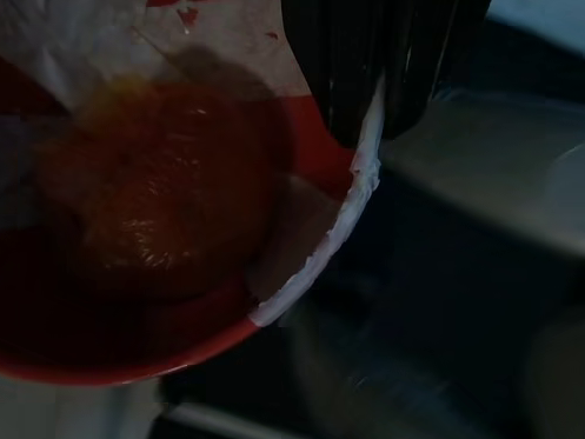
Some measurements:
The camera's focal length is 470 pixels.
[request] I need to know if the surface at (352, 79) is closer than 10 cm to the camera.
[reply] Yes
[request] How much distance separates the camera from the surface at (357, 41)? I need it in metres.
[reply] 0.070 m
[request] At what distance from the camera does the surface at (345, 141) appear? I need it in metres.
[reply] 0.092 m
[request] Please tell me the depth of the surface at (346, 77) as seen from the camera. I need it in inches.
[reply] 3.0 in
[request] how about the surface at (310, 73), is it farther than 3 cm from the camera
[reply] Yes
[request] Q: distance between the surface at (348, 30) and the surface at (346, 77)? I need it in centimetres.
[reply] 0.9 cm
